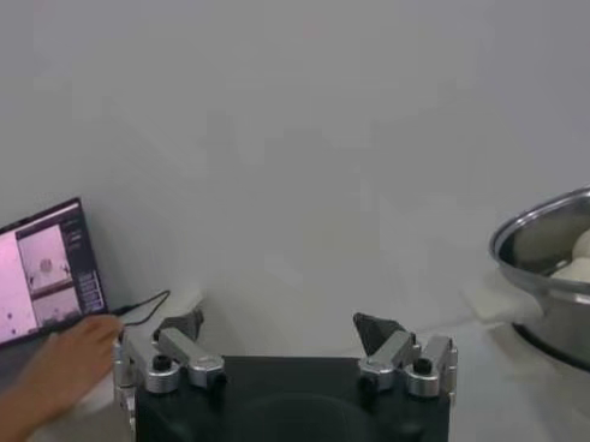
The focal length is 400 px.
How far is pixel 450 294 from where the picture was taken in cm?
70.5

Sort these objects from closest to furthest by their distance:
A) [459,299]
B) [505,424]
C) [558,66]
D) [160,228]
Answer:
1. [505,424]
2. [558,66]
3. [459,299]
4. [160,228]

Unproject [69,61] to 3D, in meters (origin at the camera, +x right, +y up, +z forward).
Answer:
(-0.440, 0.310, 0.735)

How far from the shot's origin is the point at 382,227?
0.701m

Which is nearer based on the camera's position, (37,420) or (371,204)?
(37,420)

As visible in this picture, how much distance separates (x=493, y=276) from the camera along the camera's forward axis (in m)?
0.393

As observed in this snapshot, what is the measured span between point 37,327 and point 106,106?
0.471 metres

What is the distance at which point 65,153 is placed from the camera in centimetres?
76.7

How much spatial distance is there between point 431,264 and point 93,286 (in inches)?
25.00

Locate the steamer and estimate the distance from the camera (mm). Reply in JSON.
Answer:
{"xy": [577, 300], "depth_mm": 295}

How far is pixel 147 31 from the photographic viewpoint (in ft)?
2.309

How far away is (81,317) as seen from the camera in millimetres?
747

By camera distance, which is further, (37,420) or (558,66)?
(558,66)

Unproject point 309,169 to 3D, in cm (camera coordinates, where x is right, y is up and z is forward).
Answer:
(2.4, 9.0, 70.3)

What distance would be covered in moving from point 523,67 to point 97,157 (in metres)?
0.759

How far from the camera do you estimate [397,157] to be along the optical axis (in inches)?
26.69

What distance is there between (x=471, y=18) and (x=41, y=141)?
0.816 m

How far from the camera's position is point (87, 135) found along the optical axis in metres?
0.754
